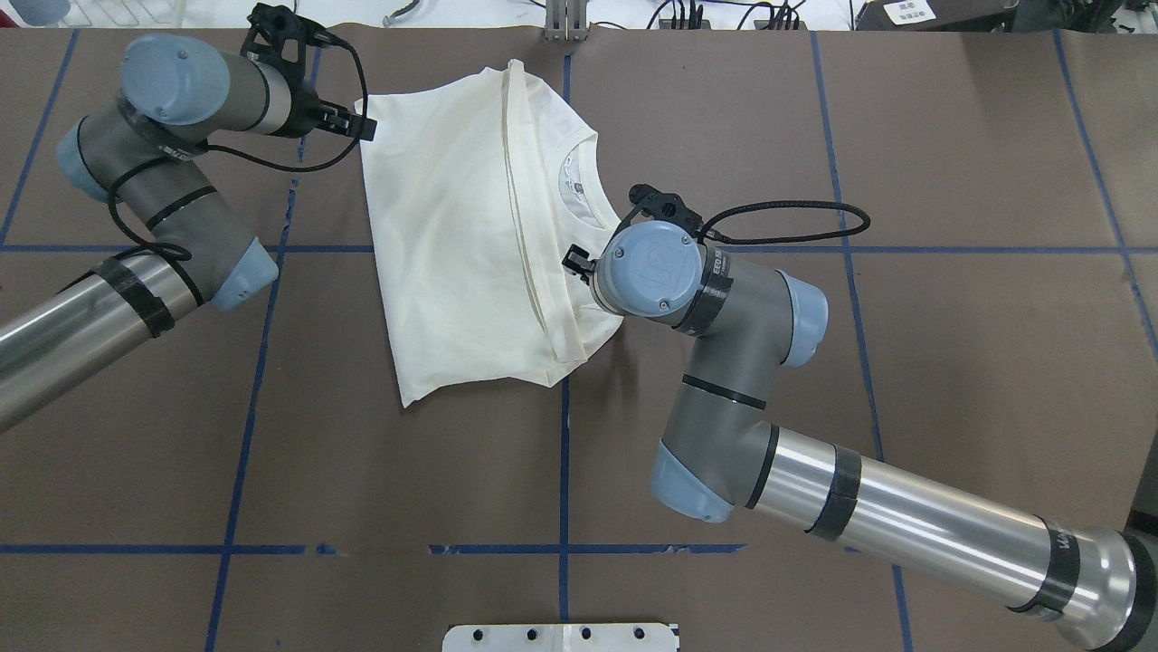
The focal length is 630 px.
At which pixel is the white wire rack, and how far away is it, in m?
(82, 14), 1.157 m
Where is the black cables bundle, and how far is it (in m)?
(783, 14), 1.127 m
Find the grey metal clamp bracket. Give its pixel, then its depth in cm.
(564, 20), 99.0 cm
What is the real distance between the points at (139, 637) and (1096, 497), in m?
1.154
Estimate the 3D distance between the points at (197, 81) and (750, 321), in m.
0.519
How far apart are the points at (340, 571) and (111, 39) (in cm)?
93.7
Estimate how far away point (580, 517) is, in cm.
76.8
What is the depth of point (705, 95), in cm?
99.5
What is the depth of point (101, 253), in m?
0.892
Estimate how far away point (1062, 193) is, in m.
0.940
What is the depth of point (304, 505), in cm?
76.7
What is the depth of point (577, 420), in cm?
81.0
